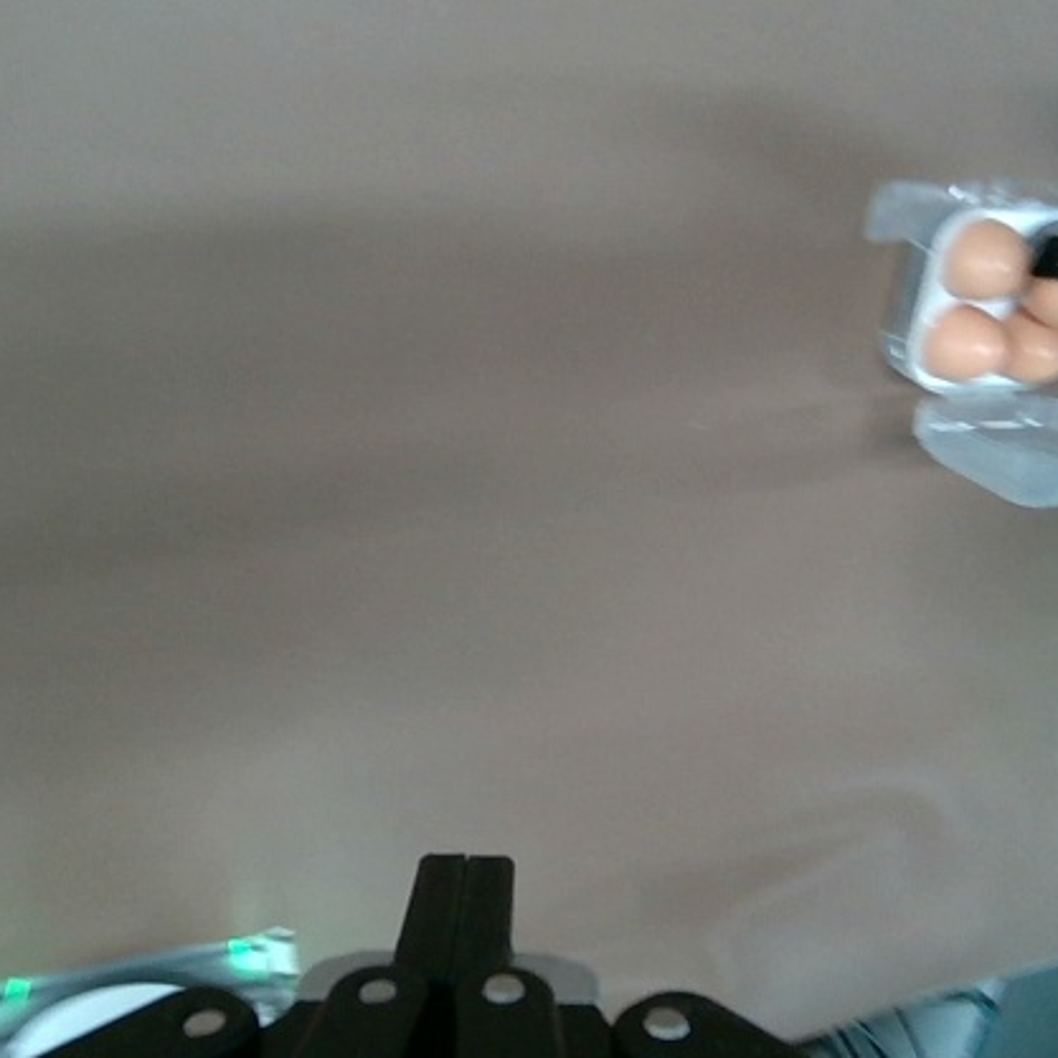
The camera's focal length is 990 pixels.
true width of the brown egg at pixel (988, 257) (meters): 0.05
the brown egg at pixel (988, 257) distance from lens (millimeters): 504
